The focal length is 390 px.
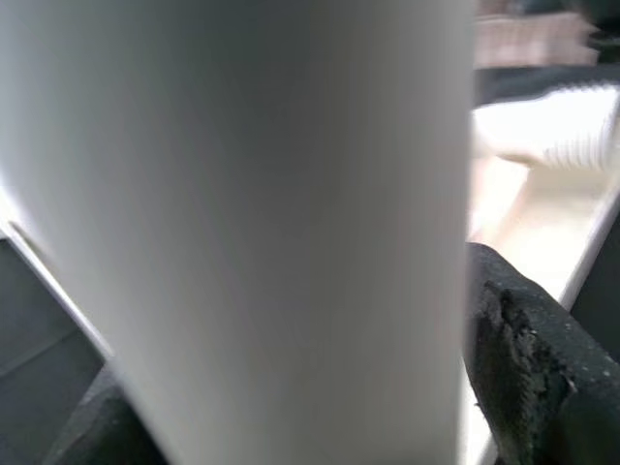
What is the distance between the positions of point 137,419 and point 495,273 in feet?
0.22

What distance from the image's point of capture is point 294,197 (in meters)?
0.05

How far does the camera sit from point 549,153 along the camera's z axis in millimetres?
259

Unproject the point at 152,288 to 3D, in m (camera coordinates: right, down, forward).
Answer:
(-0.023, 0.009, 0.059)

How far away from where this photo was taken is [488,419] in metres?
0.07

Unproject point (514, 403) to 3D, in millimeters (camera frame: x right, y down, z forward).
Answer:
(34, 29, 65)

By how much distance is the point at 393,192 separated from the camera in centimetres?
5.2

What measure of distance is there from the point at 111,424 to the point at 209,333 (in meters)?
0.02

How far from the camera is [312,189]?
0.163 ft

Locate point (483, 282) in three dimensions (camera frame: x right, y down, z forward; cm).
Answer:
(3.1, 1.0, 7.0)

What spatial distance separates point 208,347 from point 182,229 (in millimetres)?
20

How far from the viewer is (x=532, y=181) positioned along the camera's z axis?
0.26 metres

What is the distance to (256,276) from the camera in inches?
2.16

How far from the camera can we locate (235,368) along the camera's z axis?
2.45 inches

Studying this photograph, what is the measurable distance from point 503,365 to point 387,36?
0.185 ft

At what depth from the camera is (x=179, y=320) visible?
0.197ft

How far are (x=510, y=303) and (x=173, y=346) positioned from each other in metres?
0.06
